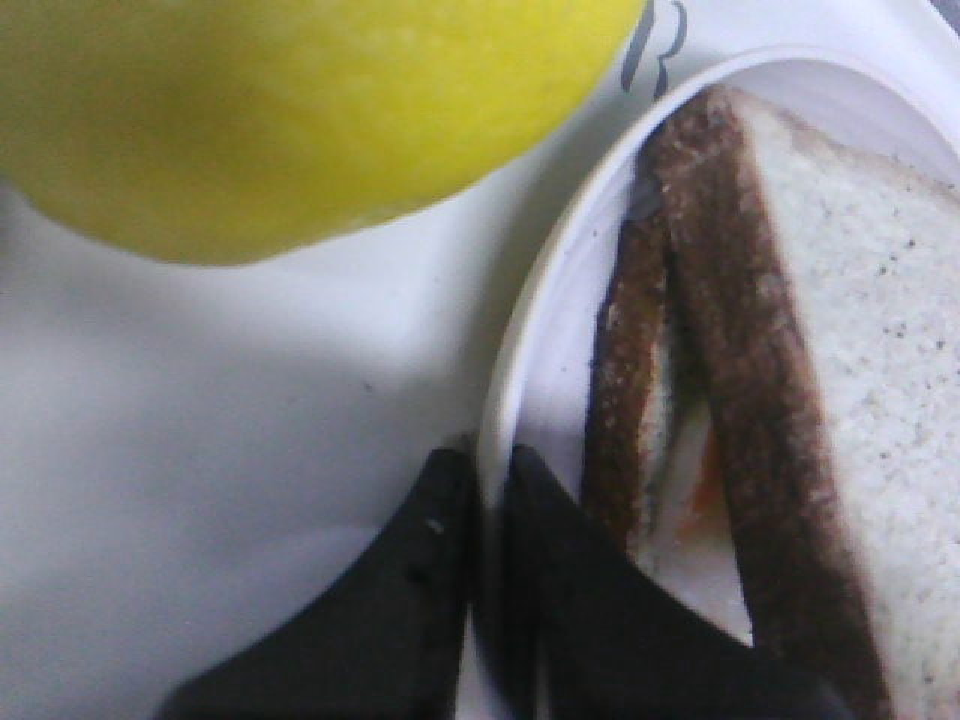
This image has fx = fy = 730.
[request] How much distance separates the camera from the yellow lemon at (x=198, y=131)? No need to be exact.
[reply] The distance between the lens and the yellow lemon at (x=198, y=131) is 63 millimetres.
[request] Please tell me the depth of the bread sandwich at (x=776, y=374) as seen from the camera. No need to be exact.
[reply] The bread sandwich at (x=776, y=374) appears at a camera distance of 123 millimetres.
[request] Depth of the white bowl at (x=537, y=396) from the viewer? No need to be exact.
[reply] The depth at the white bowl at (x=537, y=396) is 141 millimetres.
